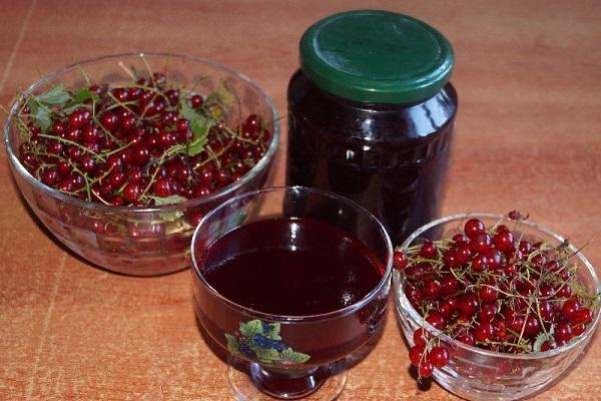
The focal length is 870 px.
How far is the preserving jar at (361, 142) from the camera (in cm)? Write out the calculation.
Edge pixels: (395, 13), (395, 246)
Physical span ~ 14.0 cm
Span in pixels = 246 - 13 = 233 px
Distance = focal length * physical span / span in pixels = 870 * 14.0 / 233 = 52.3 cm
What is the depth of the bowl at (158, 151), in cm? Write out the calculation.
Edge pixels: (3, 139), (279, 139)
Physical span ~ 17.9 cm
Span in pixels = 279 - 3 = 276 px
Distance = focal length * physical span / span in pixels = 870 * 17.9 / 276 = 56.4 cm
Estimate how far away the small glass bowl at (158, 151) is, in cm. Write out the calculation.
Edge pixels: (3, 139), (279, 139)
Physical span ~ 17.8 cm
Span in pixels = 279 - 3 = 276 px
Distance = focal length * physical span / span in pixels = 870 * 17.8 / 276 = 56.1 cm
